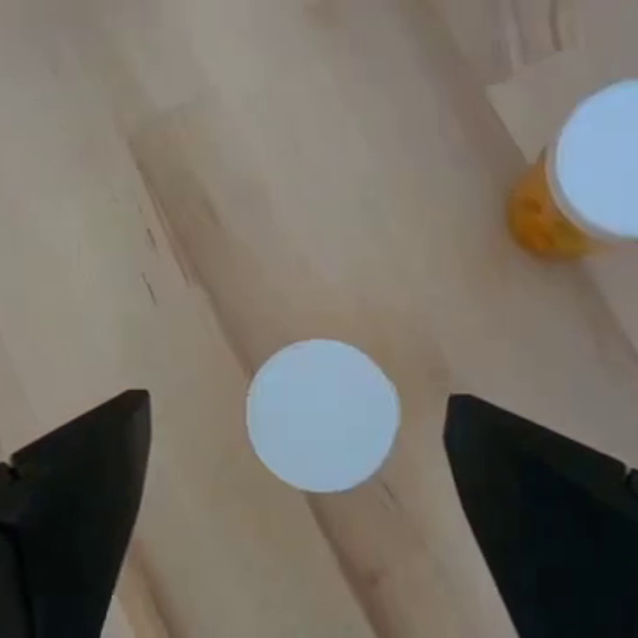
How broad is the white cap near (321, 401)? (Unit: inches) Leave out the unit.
1.8

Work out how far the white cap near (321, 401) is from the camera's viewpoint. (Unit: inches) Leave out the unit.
6.8

